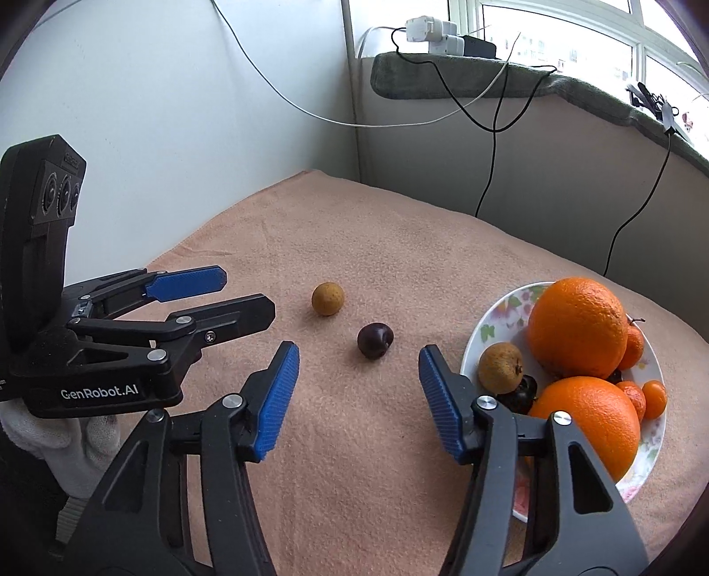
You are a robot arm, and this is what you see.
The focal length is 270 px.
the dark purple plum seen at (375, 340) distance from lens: 177 millimeters
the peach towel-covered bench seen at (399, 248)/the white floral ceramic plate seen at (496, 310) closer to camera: the white floral ceramic plate
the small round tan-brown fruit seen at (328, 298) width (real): 26 millimeters
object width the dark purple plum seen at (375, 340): 22 millimeters
